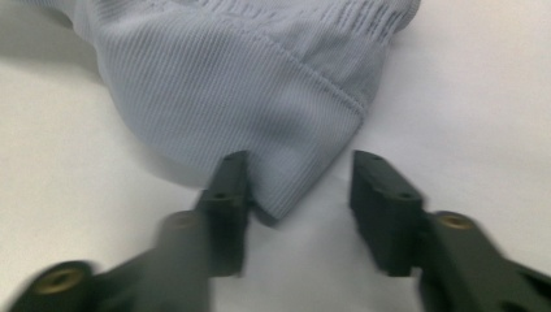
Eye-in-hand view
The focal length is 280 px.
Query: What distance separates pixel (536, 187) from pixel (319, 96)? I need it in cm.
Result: 10
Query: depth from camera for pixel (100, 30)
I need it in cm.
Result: 9
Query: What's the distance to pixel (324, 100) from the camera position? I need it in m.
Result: 0.10
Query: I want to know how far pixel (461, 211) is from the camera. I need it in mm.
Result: 112
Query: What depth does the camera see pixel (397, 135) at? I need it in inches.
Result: 5
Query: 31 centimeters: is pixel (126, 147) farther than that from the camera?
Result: No
